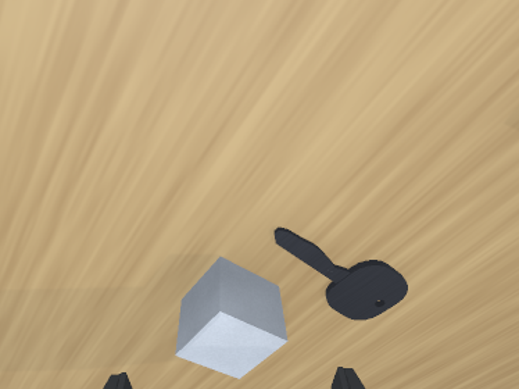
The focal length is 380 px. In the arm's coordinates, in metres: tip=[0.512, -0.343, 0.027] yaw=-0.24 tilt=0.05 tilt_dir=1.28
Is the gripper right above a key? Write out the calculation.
Key: pixel (351, 282)
Going straight down, the gripper lands at: (231, 319)
Error right in the image ≈ 0.043 m
Error up in the image ≈ 0.022 m
Image right, in the arm's axes = (cos(yaw), sin(yaw)) = (cos(-0.24), sin(-0.24)) = (0.971, -0.238)
Image up, in the arm's axes = (-sin(yaw), cos(yaw)) = (0.238, 0.971)
Move = error right × image right + error up × image up = 0.043 × (0.971, -0.238) + 0.022 × (0.238, 0.971) = (0.047, 0.011) m
New position = tip + move = (0.512, -0.343) + (0.047, 0.011) = (0.559, -0.332) m
Distance to move = √(0.047² + 0.011²) = 0.048 m
Lined up (within 0.02 m)? 0.048 ≥ 0.02, so no
